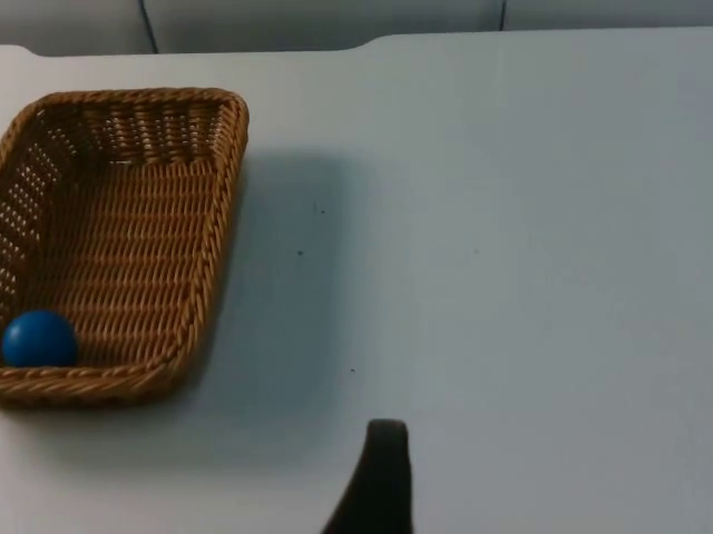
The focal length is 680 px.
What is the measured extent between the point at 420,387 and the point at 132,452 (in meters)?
0.19

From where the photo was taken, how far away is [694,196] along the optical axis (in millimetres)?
547

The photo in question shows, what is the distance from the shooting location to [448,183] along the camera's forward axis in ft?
1.90

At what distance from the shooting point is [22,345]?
17.47 inches

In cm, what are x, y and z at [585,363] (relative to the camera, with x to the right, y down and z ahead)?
(15.2, 5.1, 45.3)

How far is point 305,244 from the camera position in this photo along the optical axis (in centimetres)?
54.3

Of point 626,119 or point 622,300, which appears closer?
point 622,300

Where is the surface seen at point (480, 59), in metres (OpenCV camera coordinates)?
(0.128, -0.233, 0.700)

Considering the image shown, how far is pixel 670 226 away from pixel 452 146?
0.634 feet

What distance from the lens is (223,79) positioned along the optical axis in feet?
2.32

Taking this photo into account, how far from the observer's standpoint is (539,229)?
53.5cm

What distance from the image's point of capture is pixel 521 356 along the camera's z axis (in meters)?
0.46

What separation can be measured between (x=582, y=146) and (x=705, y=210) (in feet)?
0.38

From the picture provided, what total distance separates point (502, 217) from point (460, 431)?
0.647 feet

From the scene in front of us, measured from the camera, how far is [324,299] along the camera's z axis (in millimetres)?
504

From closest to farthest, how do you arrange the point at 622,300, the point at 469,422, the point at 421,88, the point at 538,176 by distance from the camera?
1. the point at 469,422
2. the point at 622,300
3. the point at 538,176
4. the point at 421,88

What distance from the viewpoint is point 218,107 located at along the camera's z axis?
1.871ft

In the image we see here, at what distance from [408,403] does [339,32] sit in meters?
0.50

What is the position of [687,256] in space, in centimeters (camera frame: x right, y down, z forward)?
(24.6, -2.2, 50.7)

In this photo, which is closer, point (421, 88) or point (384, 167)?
point (384, 167)

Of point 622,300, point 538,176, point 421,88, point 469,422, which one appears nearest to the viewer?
point 469,422

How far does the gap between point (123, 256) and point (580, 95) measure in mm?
440

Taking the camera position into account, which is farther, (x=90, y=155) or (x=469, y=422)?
(x=90, y=155)
